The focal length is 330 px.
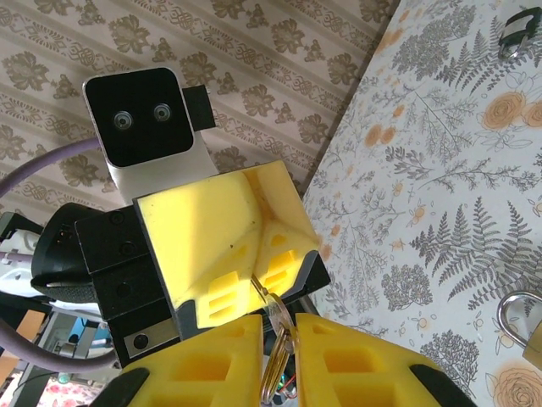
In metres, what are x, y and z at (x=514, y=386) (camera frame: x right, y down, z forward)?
(0.171, 0.130, 0.232)

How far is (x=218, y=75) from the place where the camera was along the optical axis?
2.190 ft

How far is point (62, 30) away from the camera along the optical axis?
58.8cm

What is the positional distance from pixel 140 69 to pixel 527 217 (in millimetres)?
302

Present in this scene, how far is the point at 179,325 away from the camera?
3.94 inches

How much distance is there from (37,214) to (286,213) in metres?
0.749

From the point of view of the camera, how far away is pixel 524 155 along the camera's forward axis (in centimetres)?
28.8

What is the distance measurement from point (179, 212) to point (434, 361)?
0.298 m

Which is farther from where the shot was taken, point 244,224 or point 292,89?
point 292,89

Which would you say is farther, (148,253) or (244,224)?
(148,253)

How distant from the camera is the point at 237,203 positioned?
8.5 cm

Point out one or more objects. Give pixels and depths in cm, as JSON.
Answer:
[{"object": "key", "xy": [269, 298], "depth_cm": 10.7}]

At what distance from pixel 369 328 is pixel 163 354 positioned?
0.358 m

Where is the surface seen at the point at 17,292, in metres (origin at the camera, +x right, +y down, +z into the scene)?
(-0.253, 0.088, 0.322)

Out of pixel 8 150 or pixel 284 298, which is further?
pixel 8 150

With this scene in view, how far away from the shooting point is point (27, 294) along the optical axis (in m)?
0.326

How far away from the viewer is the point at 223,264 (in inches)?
3.43

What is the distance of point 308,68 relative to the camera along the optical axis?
702mm
